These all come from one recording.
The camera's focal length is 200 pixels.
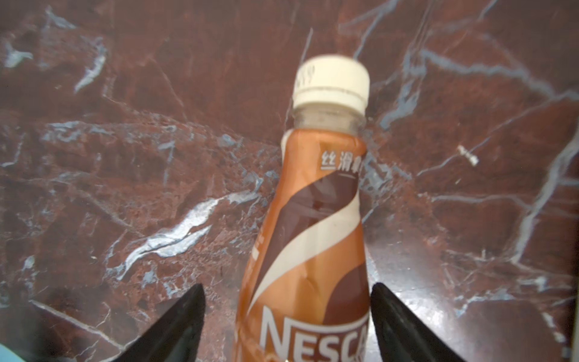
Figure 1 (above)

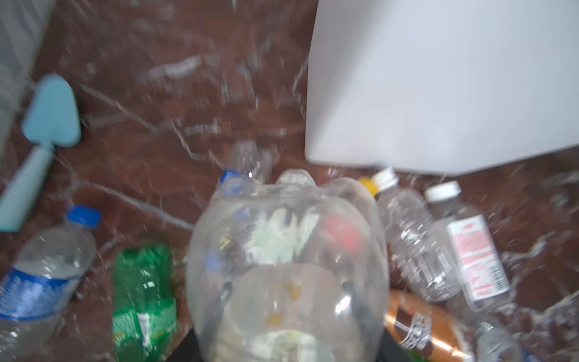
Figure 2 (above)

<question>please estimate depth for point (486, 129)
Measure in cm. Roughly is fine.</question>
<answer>about 19 cm</answer>
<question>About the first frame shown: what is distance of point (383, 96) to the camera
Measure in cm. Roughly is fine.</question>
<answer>about 10 cm</answer>
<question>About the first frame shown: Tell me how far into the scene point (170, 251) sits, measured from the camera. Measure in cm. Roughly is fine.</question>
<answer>about 14 cm</answer>
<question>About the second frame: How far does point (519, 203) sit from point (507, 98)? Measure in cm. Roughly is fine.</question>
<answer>about 32 cm</answer>
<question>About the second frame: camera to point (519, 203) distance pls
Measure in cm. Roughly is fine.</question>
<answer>about 34 cm</answer>
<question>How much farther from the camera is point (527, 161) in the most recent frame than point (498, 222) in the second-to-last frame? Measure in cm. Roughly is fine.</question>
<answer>26 cm</answer>
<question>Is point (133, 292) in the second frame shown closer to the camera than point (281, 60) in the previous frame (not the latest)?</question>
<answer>no</answer>
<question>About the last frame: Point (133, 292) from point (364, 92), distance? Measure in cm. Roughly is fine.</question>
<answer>about 30 cm</answer>
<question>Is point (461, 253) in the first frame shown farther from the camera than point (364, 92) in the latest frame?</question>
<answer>no</answer>
